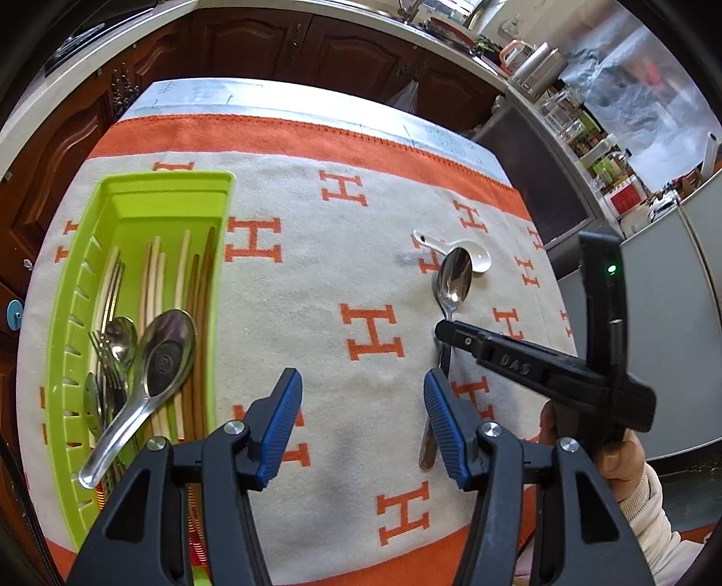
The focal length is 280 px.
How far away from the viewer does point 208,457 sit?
61 millimetres

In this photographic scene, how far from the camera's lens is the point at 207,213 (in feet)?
0.631

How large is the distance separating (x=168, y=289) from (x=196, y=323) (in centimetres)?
3.6

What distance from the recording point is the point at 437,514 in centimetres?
17.8

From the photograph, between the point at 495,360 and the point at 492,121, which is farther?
the point at 492,121

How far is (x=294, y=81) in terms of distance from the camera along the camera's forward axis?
66.0 centimetres

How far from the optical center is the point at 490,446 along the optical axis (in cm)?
7.0

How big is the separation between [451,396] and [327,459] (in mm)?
116

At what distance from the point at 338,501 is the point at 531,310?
31.8 centimetres

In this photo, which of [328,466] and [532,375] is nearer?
[532,375]

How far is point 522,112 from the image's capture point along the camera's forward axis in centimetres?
66.6

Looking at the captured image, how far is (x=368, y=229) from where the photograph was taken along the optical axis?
25.7 centimetres

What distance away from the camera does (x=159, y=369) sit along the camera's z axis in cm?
13.6

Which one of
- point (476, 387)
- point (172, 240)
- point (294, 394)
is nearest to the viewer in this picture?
point (294, 394)

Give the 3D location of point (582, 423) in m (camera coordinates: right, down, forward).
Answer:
(0.133, 0.070, 0.114)

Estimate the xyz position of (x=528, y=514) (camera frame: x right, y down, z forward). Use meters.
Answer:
(0.191, 0.236, 0.202)

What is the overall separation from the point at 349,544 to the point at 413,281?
0.231 metres

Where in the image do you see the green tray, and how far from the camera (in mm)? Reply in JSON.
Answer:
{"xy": [136, 194], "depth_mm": 152}
